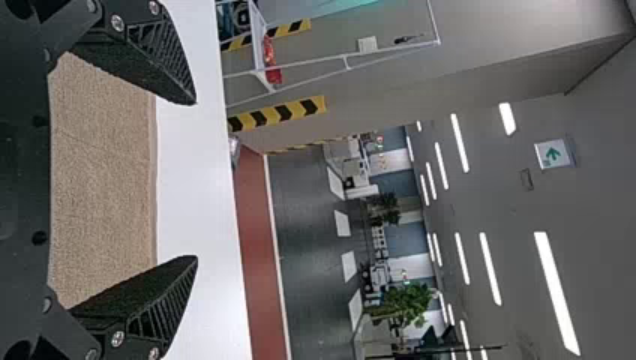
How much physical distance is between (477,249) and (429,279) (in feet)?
15.030

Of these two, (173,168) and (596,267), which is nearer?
(173,168)

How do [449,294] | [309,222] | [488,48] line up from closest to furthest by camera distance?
[488,48] → [309,222] → [449,294]

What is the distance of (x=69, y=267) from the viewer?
0.285 metres

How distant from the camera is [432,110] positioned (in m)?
2.654

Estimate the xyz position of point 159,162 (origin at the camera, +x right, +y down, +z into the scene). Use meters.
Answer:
(-0.220, -0.021, 0.437)

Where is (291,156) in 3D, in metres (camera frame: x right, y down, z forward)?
(-0.430, -0.303, 4.516)

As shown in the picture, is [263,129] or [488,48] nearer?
[488,48]

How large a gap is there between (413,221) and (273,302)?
28.924 ft

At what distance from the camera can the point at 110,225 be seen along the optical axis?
1.094 ft

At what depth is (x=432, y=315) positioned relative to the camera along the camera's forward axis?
1089.7 centimetres

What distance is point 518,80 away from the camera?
232.9cm

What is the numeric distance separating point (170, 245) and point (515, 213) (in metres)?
4.758

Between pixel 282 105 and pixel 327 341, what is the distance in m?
3.505

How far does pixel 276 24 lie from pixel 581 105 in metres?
2.443

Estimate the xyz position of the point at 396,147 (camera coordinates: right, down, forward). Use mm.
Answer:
(2589, -1083, 11429)

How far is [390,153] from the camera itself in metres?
11.474

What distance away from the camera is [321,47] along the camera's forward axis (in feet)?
7.647

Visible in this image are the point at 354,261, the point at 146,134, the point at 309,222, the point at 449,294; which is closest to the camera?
the point at 146,134

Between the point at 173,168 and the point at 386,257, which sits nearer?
the point at 173,168

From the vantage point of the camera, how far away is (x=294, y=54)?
93.28 inches

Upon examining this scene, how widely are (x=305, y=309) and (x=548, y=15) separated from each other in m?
3.511

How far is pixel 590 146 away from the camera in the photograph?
250.6cm
